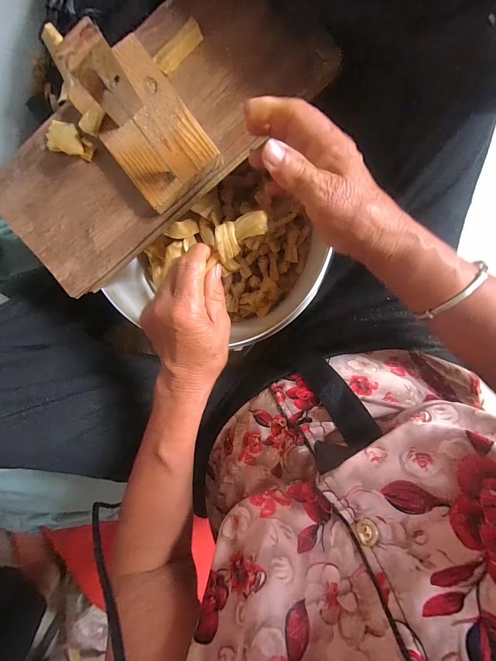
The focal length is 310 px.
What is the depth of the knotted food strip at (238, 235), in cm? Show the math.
Opposite edges: (213, 257), (263, 211)
Physical span ~ 5.7 cm
Apparent span = sqrt((263 - 213)**2 + (257 - 211)**2) = 68 px
Depth = focal length * physical span / apparent span = 310 * 5.7 / 68 = 26.0 cm
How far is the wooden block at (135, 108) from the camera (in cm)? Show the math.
Opposite edges: (48, 23), (181, 197)
Physical span ~ 19.2 cm
Apparent span = sqrt((181 - 48)**2 + (197 - 23)**2) = 219 px
Depth = focal length * physical span / apparent span = 310 * 19.2 / 219 = 27.2 cm
